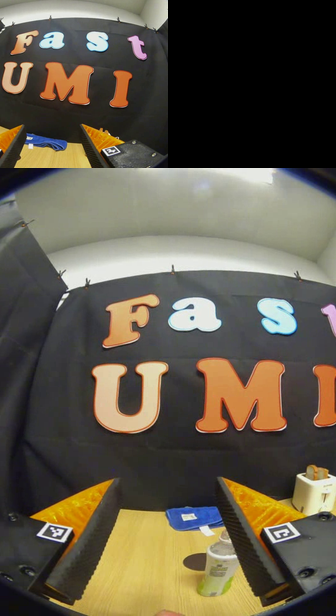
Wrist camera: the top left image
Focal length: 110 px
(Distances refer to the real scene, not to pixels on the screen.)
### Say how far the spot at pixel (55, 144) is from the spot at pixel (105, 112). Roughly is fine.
Approximately 16 inches

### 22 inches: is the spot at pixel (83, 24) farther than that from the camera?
Yes

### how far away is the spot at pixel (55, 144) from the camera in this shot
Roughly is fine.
Approximately 21 inches

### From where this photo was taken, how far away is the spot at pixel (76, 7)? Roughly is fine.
Approximately 44 inches

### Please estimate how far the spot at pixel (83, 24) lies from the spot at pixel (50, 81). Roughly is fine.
Approximately 31 inches

